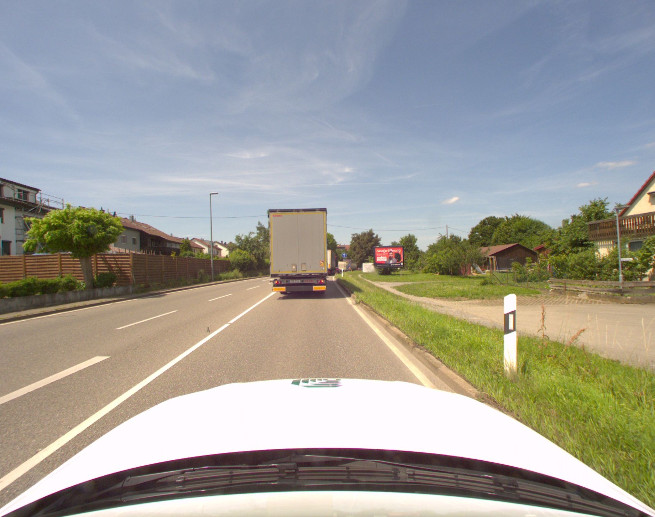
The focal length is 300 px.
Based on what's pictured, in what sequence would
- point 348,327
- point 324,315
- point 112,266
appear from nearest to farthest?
point 348,327 < point 324,315 < point 112,266

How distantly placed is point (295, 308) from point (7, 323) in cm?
827

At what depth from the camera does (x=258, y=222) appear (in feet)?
221

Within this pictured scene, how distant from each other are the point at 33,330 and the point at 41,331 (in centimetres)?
35

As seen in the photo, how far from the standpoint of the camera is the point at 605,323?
9.74 metres

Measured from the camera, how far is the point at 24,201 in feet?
83.0

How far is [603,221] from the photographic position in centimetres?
2210

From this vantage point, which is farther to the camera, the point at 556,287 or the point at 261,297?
the point at 556,287

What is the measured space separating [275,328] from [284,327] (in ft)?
0.75

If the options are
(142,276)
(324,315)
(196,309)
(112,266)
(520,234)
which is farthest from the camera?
(520,234)

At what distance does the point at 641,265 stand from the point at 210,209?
30.9 m

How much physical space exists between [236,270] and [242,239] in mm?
10843

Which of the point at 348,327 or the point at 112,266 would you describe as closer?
the point at 348,327

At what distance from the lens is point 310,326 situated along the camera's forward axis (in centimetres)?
747

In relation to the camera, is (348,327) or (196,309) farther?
(196,309)

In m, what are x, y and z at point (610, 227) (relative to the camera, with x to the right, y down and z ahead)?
(19.16, -2.04, 21.80)

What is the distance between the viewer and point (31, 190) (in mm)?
27167

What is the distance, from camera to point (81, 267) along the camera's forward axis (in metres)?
15.6

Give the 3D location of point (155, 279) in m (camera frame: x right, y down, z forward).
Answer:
(-10.74, 1.28, 18.30)

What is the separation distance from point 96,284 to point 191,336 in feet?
36.4

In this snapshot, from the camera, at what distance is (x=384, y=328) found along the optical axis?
23.6 feet

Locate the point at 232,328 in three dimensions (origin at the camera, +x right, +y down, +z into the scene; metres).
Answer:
(-2.35, 1.68, 7.27)

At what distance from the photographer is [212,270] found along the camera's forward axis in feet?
89.5
